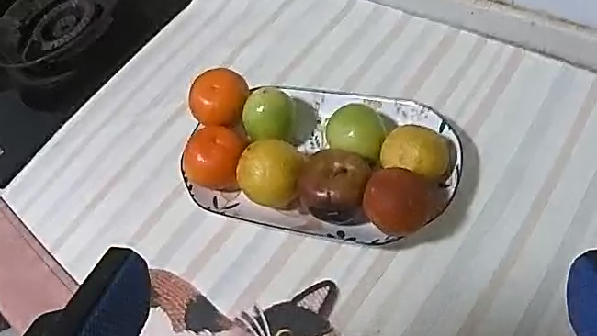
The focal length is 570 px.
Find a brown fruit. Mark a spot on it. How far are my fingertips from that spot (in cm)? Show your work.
Where the fingertips would meet: pixel (360, 256), depth ≈ 12.9 cm
Brown fruit: pixel (403, 202), depth ≈ 43.6 cm
Ahead = object depth - fingertip depth = 43.6 - 12.9 = 30.7 cm
Right of the fingertips ≈ 3.6 cm
Down from the fingertips ≈ 4.3 cm
Distance = √(ahead² + right² + down²) = √(30.7² + 3.6² + 4.3²) = 31.2 cm
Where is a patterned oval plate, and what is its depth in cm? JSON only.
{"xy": [311, 106], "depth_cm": 58.9}
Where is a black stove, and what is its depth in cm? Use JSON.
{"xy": [10, 57], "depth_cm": 74.4}
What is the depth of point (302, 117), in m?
0.586
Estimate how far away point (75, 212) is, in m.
0.574
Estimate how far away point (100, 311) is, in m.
0.090
